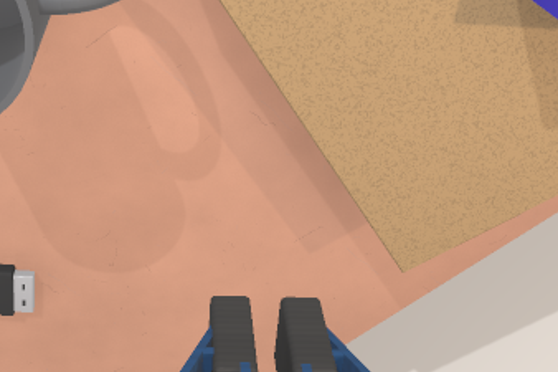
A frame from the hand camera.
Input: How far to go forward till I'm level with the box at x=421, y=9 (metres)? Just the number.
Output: 0.171
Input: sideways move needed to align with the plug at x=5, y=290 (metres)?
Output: left by 0.121
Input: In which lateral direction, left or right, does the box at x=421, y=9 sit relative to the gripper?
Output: right
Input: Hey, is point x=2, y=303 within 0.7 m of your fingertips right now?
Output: Yes
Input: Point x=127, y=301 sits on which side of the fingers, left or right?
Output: left
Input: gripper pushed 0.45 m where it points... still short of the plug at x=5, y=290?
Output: No
